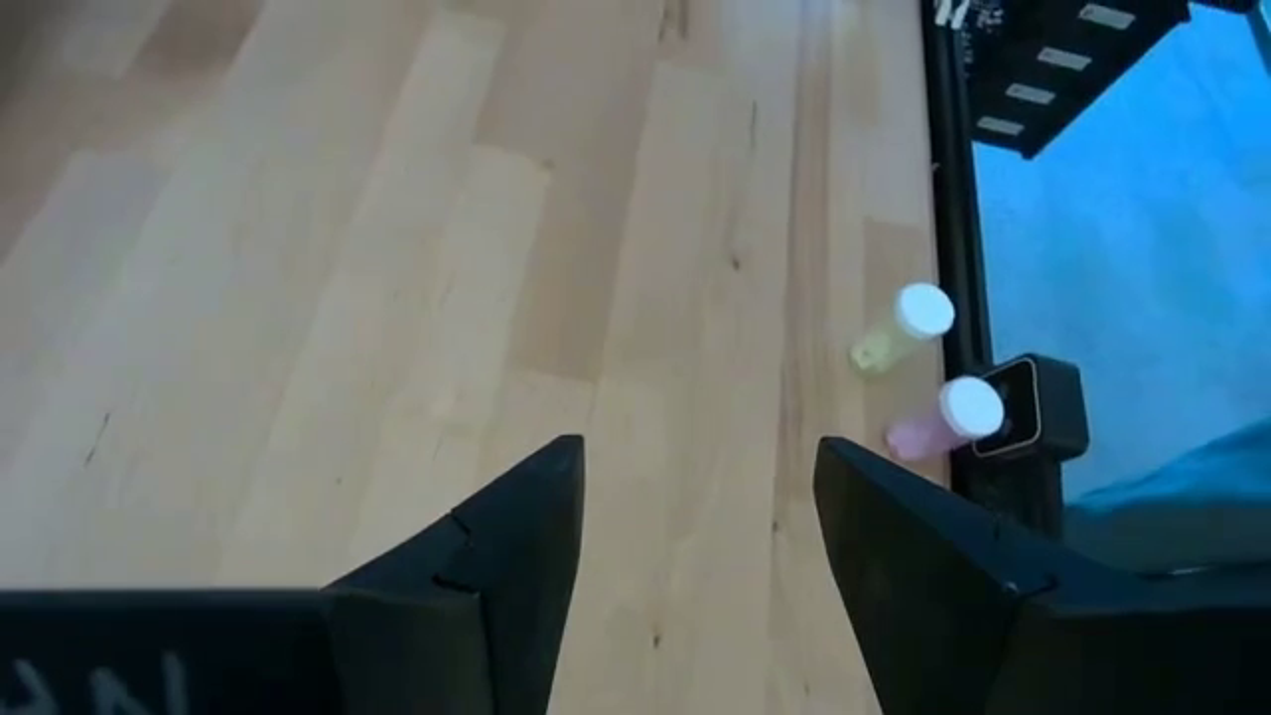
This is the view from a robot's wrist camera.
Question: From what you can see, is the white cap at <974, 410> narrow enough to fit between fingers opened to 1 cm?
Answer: No

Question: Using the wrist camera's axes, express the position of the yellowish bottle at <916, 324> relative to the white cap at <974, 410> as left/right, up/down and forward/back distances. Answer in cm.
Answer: 2.0 cm to the left, 3.8 cm up and 1.3 cm forward

